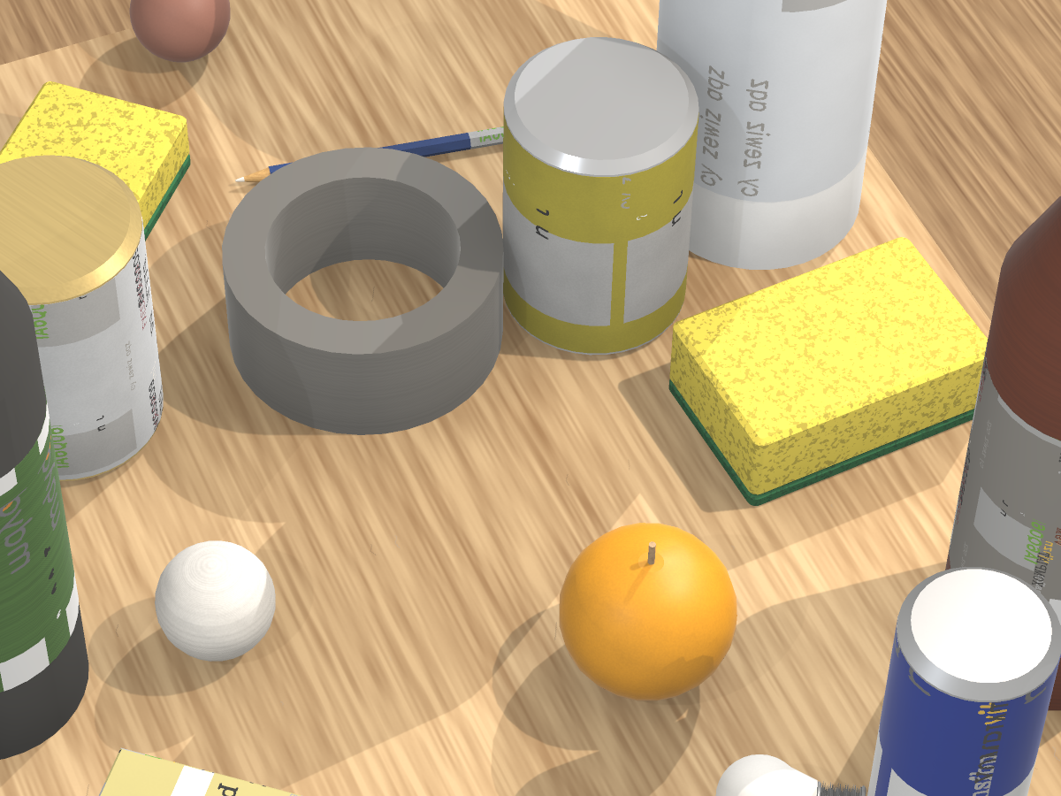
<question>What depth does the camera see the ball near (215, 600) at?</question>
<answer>3.7 feet</answer>
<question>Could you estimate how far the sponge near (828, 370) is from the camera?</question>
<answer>4.0 feet</answer>
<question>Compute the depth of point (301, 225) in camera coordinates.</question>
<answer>4.2 feet</answer>
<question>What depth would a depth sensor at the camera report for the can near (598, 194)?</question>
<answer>3.9 feet</answer>
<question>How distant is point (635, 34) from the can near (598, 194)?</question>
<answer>0.7 feet</answer>
